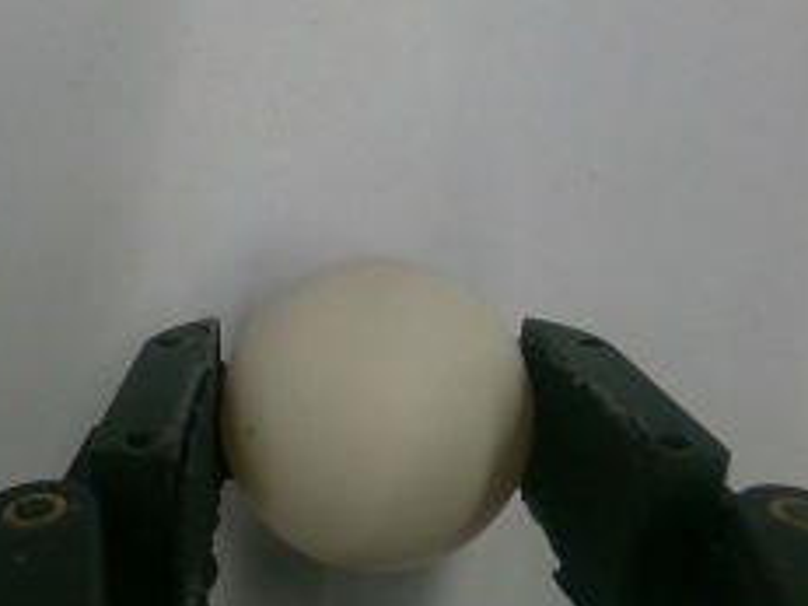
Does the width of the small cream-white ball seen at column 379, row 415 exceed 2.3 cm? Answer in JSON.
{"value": true}
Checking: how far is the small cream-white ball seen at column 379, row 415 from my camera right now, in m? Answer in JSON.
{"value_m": 0.074}
